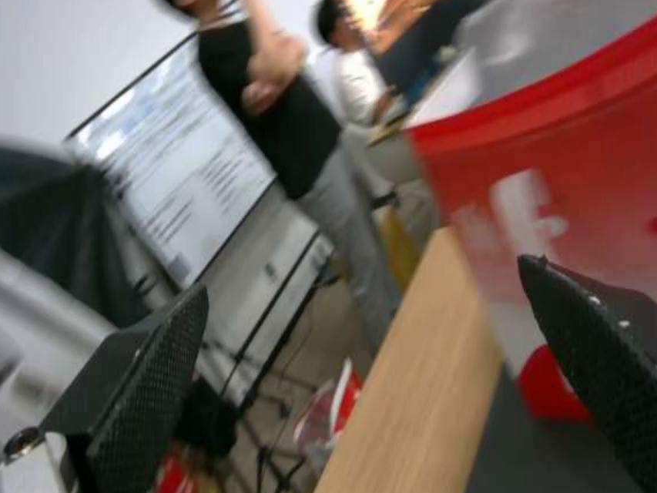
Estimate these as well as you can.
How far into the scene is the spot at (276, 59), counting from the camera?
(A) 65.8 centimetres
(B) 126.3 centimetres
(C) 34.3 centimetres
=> (B)
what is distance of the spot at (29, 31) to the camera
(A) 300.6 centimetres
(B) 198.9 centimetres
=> (B)
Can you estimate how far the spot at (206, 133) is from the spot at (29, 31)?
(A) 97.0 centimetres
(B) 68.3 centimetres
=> (A)
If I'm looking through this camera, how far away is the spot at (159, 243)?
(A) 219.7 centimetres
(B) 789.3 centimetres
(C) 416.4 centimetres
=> (A)
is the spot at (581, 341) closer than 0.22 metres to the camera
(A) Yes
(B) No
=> (A)
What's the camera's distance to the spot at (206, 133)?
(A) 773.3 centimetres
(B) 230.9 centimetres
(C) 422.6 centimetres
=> (B)
